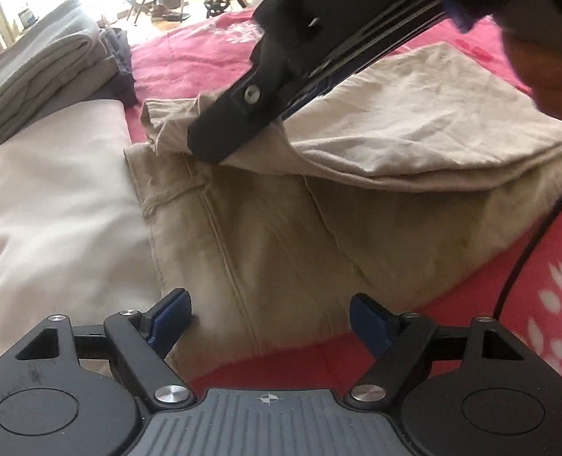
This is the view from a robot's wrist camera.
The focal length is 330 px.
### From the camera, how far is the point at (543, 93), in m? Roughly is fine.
0.08

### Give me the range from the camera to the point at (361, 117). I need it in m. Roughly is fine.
0.26

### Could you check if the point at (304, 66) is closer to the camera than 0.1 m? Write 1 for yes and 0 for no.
1

